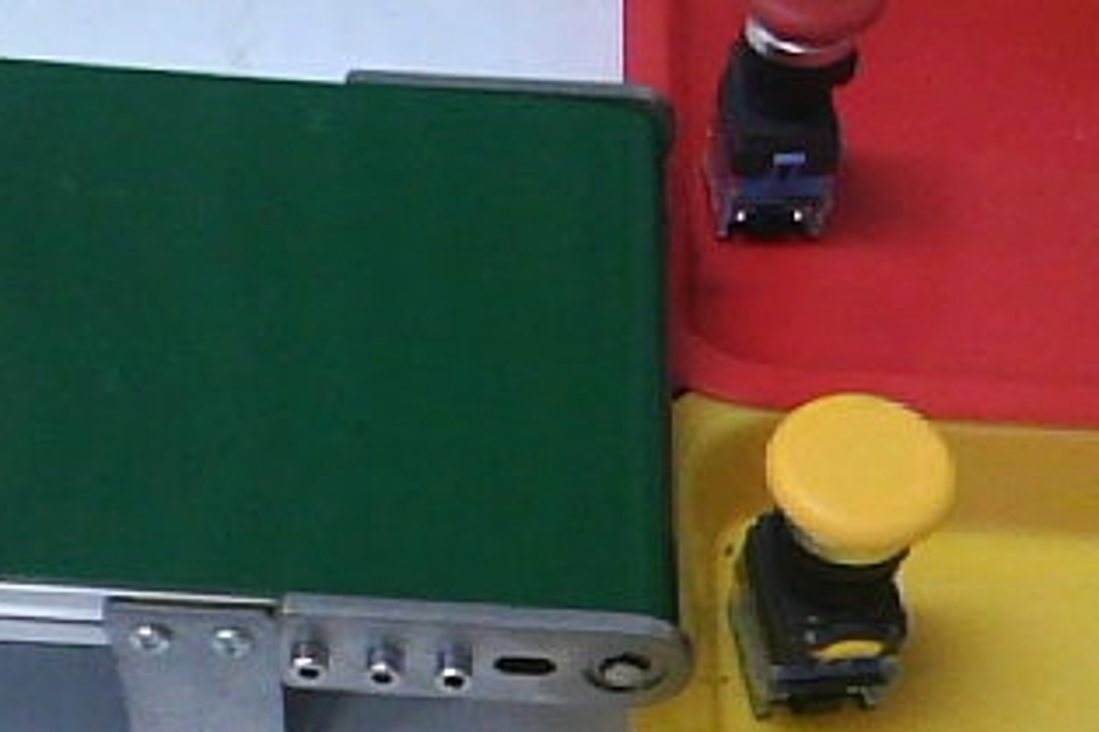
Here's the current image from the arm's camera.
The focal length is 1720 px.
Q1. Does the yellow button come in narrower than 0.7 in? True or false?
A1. False.

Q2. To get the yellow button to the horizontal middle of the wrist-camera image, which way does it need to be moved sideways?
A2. left

